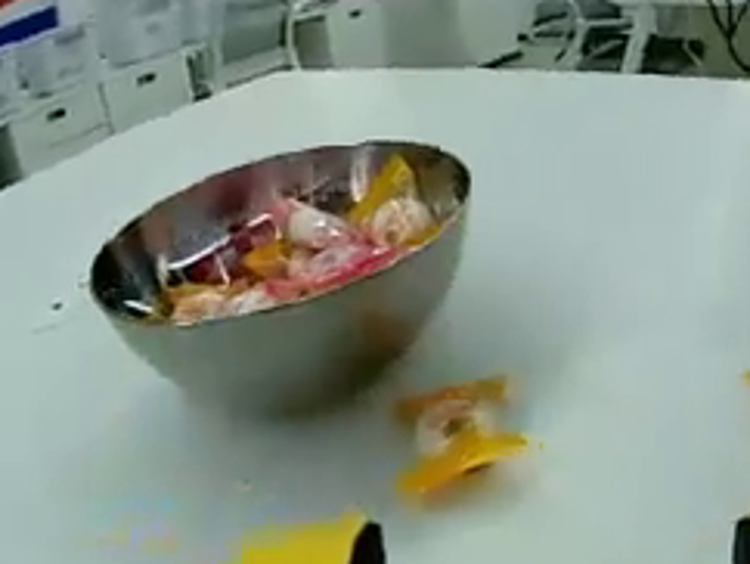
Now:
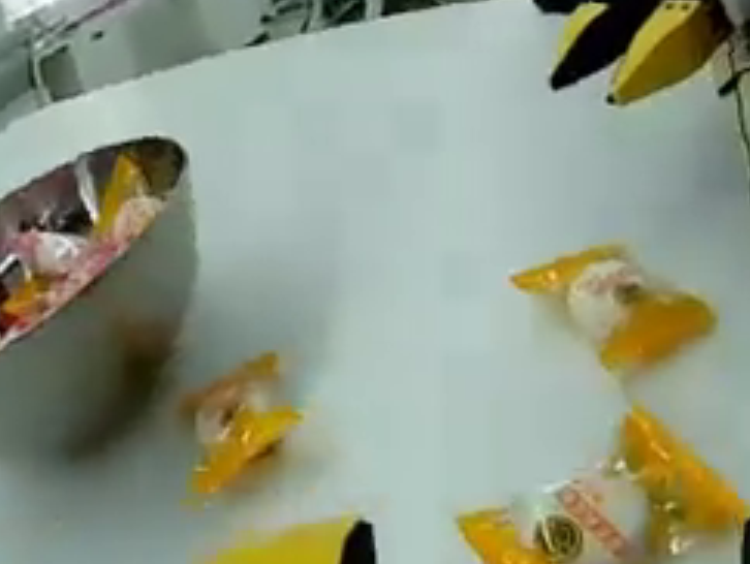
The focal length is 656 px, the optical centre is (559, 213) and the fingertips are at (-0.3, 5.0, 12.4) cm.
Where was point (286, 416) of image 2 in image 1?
[509, 443]
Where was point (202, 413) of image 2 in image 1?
[425, 419]
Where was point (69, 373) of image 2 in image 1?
[302, 346]
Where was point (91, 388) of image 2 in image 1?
[318, 365]
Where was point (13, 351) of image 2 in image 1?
[265, 316]
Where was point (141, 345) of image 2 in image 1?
[383, 340]
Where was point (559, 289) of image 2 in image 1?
out of view
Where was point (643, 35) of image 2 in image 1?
out of view
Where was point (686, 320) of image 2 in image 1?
out of view
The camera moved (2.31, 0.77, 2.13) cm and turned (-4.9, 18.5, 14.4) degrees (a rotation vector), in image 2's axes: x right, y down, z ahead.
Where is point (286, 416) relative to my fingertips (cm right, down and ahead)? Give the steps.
Match in image 1: (509, 443)
Lens distortion: too large to triangulate
Depth: about 21.9 cm
Right of the camera: about -10.1 cm
Down from the camera: about 7.5 cm
Offset = (right, down, depth) - fingertips = (-10.1, 7.5, 21.9) - (-0.3, 5.0, 12.4) = (-9.8, 2.5, 9.5) cm
Between the fingers? no
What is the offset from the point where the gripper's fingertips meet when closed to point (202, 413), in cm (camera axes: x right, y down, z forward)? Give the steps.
Match in image 1: (425, 419)
Lens distortion: too large to triangulate
Depth: about 22.3 cm
Right of the camera: about -14.1 cm
Down from the camera: about 7.9 cm
Offset = (right, down, depth) - fingertips = (-14.1, 7.9, 22.3) - (-0.3, 5.0, 12.4) = (-13.8, 2.9, 9.9) cm
Between the fingers? no
